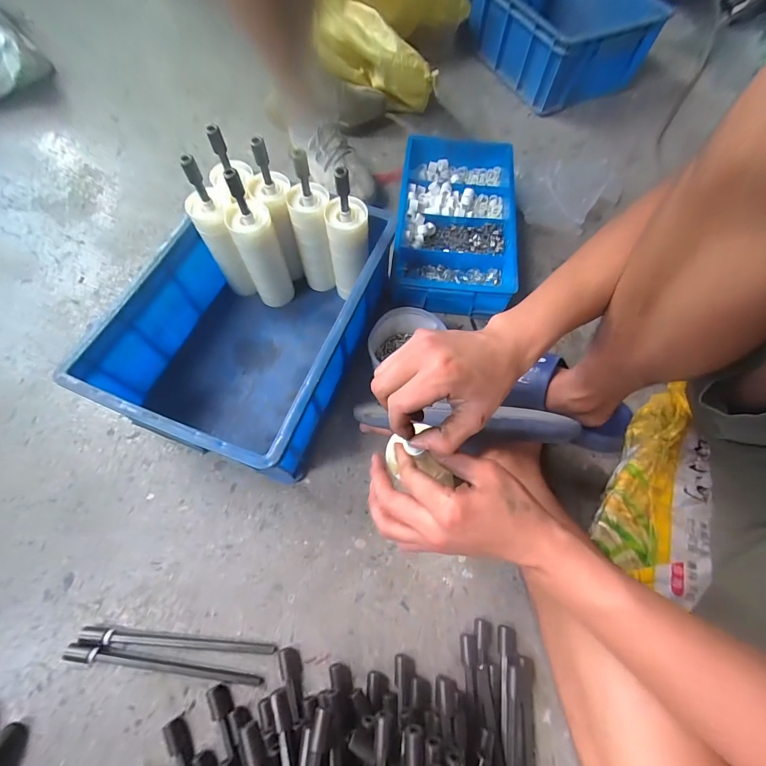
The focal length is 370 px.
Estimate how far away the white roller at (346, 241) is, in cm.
54.7
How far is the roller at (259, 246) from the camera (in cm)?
55.8
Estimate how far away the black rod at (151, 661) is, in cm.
43.9
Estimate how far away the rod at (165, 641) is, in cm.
45.3
